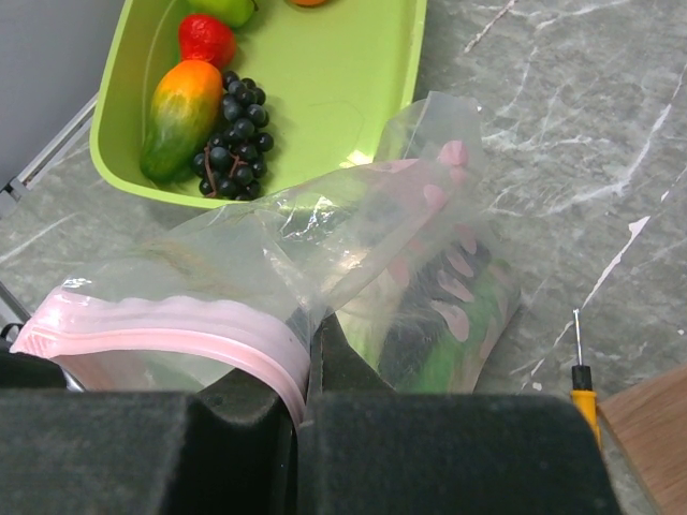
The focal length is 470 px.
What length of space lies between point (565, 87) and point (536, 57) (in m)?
0.04

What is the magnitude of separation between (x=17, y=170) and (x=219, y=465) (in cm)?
61.9

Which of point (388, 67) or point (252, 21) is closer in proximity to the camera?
point (388, 67)

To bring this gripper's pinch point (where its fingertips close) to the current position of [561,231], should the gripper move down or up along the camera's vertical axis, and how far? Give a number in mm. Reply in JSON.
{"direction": "up", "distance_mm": 41}

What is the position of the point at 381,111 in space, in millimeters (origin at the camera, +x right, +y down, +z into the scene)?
(37, -143, 454)

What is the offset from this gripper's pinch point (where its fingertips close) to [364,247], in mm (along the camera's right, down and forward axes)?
(16, -22, 13)

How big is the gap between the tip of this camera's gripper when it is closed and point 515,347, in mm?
288

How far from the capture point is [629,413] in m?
0.35

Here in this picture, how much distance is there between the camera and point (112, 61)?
1.381 ft

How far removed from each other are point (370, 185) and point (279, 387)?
0.392 ft

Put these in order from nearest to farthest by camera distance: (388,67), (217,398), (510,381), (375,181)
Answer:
(217,398), (375,181), (510,381), (388,67)

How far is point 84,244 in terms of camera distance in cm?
46.5

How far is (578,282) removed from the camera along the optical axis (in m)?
0.40

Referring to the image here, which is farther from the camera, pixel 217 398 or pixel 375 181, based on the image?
pixel 375 181

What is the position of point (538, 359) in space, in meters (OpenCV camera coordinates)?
(0.159, 0.084, 0.383)

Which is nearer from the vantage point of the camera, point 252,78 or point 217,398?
point 217,398

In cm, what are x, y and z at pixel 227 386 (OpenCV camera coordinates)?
(-2.1, 2.3, 8.2)

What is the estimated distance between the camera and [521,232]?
41.2 cm

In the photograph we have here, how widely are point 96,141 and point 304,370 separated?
39.0 cm

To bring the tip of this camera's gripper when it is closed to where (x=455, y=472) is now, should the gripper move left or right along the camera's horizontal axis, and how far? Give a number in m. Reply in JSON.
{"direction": "right", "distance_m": 0.017}

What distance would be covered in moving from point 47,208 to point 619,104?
578 millimetres

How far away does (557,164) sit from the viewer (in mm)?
425

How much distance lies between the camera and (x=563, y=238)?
0.41 m

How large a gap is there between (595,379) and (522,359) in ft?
0.19

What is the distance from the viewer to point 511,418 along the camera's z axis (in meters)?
0.03

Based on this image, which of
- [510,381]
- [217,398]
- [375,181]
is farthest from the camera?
[510,381]

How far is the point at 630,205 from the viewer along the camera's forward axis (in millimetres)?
407
